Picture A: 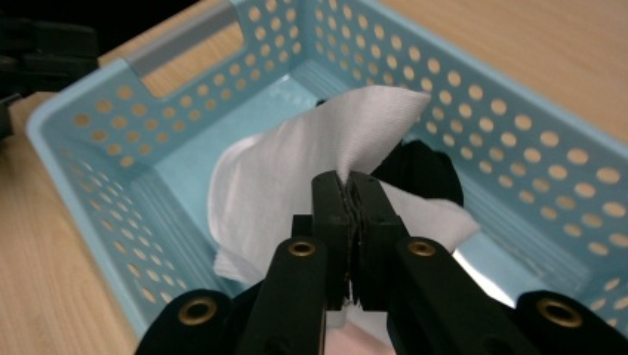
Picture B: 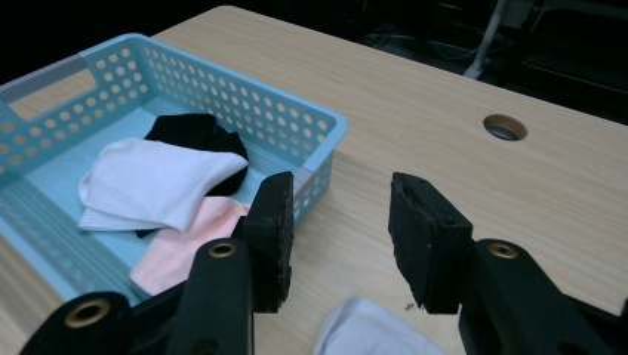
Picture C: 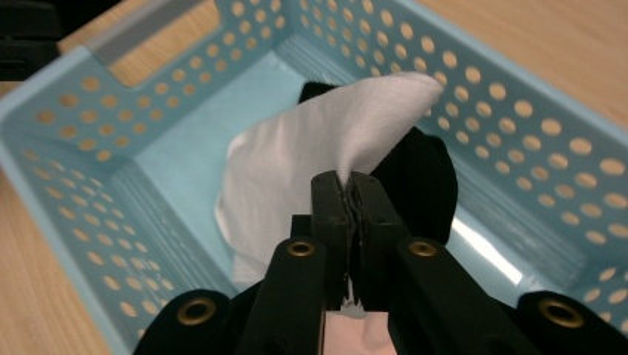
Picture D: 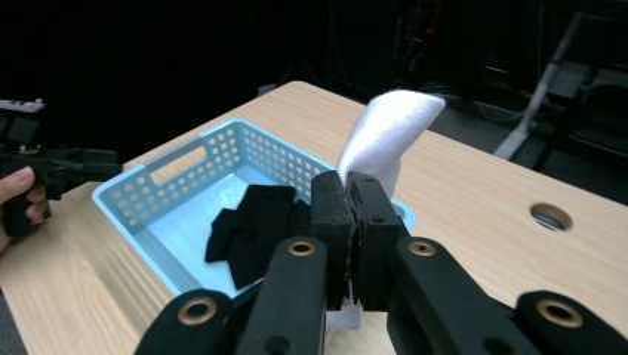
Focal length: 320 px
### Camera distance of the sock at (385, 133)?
It's 11.8 cm away.

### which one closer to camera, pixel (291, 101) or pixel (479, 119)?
That would be pixel (291, 101).

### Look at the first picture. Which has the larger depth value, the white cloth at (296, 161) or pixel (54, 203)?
Pixel (54, 203).

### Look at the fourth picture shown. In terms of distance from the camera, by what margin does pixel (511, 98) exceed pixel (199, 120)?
Close to 45.4 cm.

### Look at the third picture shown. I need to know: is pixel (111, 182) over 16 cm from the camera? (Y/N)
Y

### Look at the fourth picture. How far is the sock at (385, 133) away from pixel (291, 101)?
Somewhere around 56.8 cm.

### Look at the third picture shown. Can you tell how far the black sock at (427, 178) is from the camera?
The black sock at (427, 178) sits about 19.1 cm away.

